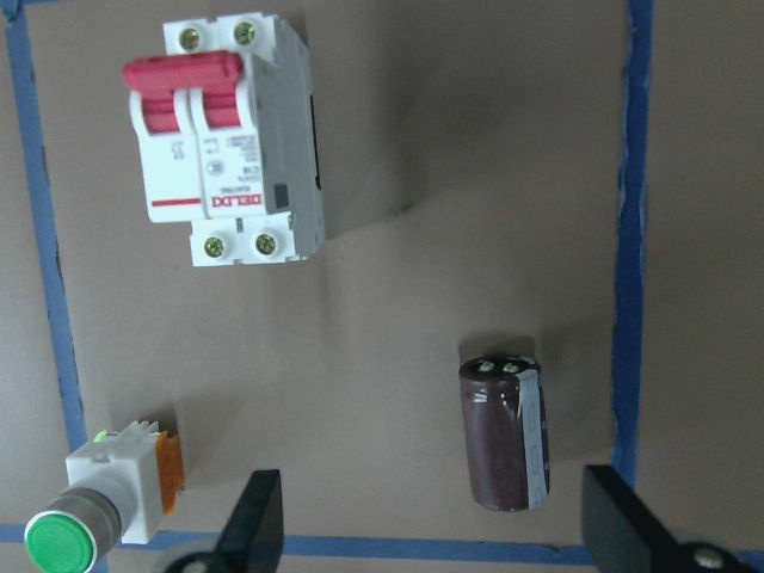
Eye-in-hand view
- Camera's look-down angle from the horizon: 77 deg
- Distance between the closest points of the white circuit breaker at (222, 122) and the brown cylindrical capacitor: 0.069 m
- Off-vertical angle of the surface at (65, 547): 83 deg
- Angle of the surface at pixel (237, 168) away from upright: 89 deg
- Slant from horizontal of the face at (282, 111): 89 deg
